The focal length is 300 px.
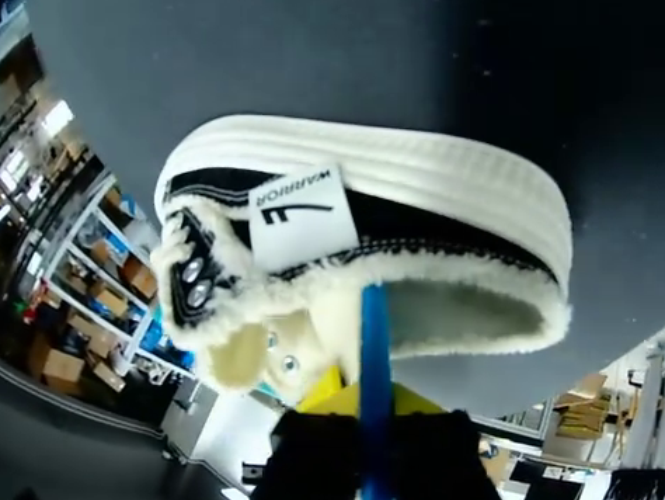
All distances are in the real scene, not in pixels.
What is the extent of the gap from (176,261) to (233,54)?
10.0 centimetres

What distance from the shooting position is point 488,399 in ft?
1.216

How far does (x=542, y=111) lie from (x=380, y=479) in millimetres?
123

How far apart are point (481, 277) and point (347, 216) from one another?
4.4cm

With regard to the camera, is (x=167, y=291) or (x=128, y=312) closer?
(x=167, y=291)

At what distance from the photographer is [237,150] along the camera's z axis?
0.126m

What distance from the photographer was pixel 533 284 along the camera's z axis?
0.072 metres

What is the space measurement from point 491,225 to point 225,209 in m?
0.104

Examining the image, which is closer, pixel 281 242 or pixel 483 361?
pixel 281 242

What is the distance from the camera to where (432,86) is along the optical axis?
85mm

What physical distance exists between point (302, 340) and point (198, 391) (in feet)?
14.770

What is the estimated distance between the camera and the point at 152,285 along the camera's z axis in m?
2.551

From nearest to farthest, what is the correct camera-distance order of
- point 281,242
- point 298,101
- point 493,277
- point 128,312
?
point 493,277 < point 281,242 < point 298,101 < point 128,312

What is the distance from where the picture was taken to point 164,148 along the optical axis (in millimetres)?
221

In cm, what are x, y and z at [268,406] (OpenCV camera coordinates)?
(-43.8, 98.8, 167.7)

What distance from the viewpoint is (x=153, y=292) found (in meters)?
2.585

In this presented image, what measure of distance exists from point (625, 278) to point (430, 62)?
0.134 meters

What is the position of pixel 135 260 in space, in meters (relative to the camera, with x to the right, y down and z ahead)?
(-1.938, 0.060, 2.413)

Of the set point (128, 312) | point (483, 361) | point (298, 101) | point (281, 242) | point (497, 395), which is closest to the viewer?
point (281, 242)

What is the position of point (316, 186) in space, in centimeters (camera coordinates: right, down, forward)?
(-0.6, -2.2, 9.8)

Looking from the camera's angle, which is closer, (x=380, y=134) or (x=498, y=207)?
(x=498, y=207)

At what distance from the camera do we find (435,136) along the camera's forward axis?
0.305 feet

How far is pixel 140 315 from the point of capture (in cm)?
255.3
